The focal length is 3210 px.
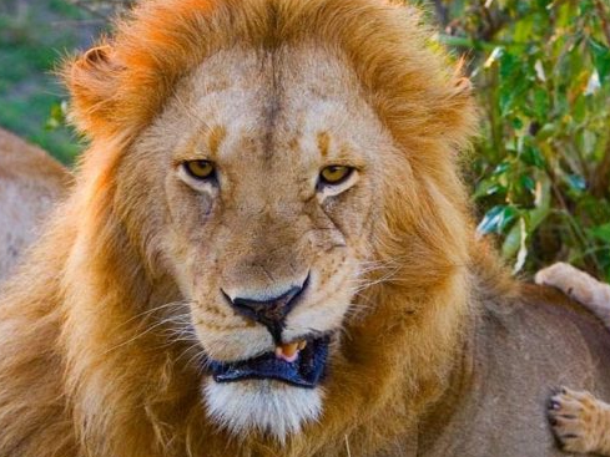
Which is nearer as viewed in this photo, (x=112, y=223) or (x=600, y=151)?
(x=112, y=223)

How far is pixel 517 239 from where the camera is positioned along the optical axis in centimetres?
911

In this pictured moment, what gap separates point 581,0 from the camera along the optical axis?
891 centimetres

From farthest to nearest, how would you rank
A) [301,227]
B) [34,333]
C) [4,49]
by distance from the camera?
[4,49] > [34,333] > [301,227]

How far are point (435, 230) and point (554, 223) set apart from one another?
4.02 metres

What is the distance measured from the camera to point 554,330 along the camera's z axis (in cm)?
784

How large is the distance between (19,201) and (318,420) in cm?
400

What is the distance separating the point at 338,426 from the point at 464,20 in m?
4.19

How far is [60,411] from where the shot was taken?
7.06 m

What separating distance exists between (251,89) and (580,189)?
160 inches

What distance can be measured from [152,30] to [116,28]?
0.59 m

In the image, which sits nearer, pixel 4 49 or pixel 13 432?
pixel 13 432

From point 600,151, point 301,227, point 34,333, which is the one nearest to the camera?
point 301,227

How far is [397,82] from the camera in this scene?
21.8ft

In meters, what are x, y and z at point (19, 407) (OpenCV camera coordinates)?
(-0.63, 0.40, 7.10)

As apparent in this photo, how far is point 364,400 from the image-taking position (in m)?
6.59

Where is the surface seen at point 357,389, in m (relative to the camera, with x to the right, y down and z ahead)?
(0.11, 0.33, 6.53)

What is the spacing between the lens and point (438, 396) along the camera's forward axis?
23.1ft

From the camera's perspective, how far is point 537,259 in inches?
421

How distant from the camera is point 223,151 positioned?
20.2ft

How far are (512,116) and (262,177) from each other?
3249 millimetres

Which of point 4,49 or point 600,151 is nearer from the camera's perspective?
point 600,151

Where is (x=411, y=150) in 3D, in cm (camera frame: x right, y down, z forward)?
(22, -16, 667)
